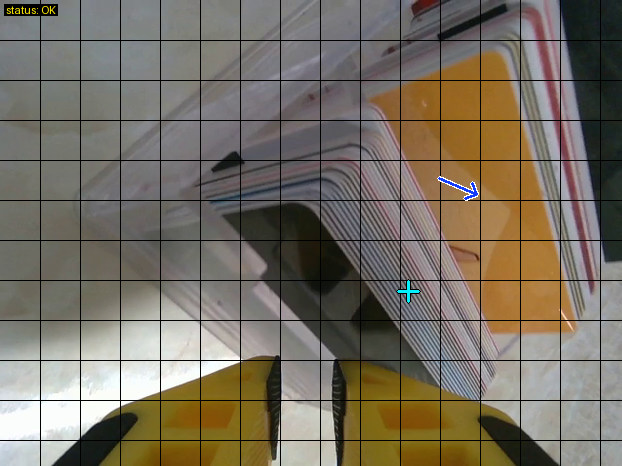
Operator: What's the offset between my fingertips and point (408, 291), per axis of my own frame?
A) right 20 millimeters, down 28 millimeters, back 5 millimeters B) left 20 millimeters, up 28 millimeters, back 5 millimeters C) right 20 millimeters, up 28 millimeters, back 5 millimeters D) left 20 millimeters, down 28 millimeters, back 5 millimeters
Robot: C)
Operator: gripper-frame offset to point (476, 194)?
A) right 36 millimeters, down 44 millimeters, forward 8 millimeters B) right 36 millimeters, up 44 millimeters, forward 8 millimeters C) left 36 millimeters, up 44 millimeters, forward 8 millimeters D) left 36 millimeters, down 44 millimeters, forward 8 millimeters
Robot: B)
